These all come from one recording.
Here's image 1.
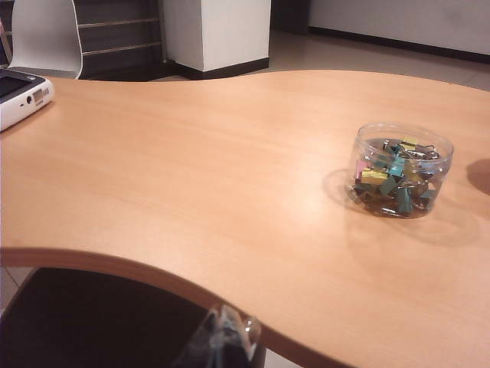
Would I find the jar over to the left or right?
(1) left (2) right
(2)
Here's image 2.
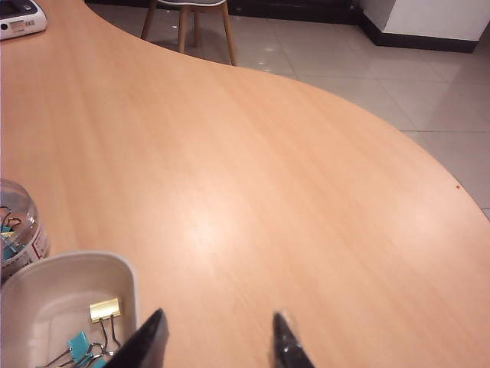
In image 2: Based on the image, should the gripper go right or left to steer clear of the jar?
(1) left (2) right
(2)
